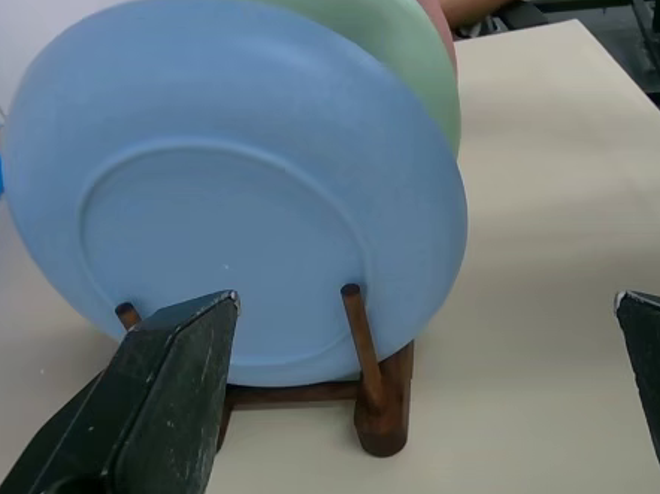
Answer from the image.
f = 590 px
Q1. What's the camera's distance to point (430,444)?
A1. Close to 27.5 cm.

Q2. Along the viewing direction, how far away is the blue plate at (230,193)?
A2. 21.0 cm, roughly.

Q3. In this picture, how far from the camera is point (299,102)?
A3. That's 19.1 cm.

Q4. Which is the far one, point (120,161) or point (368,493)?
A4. Point (368,493), by depth.

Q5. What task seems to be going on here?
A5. A gripper seems to be placing a plate in a wooden rack or taking one out of it.

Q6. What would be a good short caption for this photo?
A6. Pastel plates in a wooden rack

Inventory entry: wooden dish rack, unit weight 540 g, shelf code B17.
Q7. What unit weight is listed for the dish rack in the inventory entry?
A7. 540 g

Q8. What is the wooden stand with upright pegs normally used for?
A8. It is normally used to hold dishes upright for drying, storage or display.

